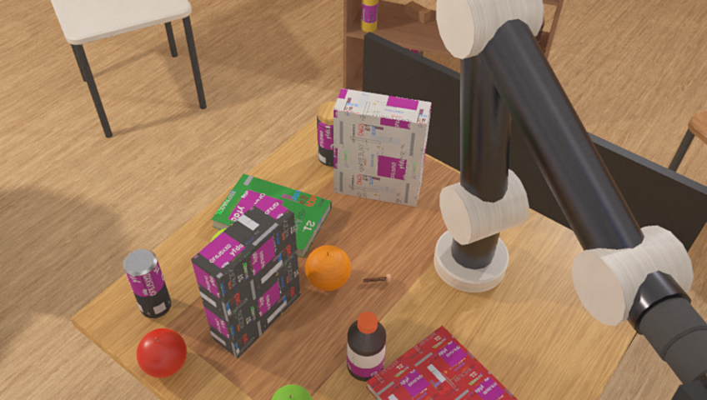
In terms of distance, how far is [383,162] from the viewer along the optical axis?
1.281m

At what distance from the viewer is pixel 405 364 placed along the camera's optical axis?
1.104 m

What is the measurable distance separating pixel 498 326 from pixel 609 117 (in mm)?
1869

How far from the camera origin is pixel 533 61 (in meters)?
0.903

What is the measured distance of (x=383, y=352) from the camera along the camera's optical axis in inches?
42.10

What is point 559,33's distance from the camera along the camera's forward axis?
3159mm

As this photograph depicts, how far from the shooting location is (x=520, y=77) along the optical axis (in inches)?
35.54

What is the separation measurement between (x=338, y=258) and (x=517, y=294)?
32.6 centimetres

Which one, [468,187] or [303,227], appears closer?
[468,187]

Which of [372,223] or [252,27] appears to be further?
[252,27]

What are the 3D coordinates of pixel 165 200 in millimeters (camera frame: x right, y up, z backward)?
(-668, -1, -2452)

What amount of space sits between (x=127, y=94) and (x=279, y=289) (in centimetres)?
196.8

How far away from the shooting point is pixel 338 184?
135.5 cm

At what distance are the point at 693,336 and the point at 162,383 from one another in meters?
0.770

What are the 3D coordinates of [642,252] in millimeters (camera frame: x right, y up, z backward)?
(361, -66, -863)

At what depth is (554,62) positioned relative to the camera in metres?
3.018

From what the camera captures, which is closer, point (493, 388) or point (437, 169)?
point (493, 388)
